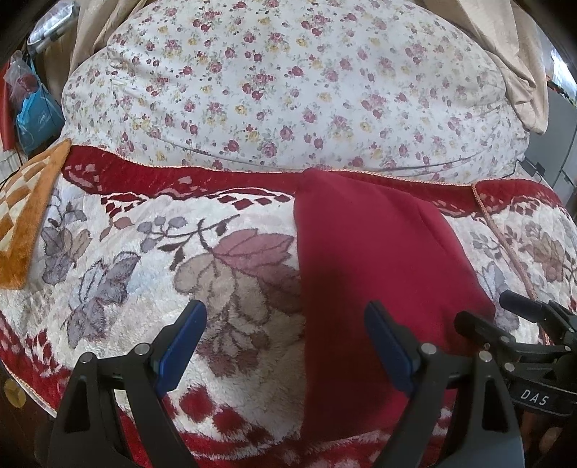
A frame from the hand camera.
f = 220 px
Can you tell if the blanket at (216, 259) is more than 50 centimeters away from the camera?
nope

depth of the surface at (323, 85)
Close to 37.4 centimeters.

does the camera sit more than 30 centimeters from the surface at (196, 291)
nope

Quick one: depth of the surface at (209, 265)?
The surface at (209, 265) sits about 23.2 centimeters away.

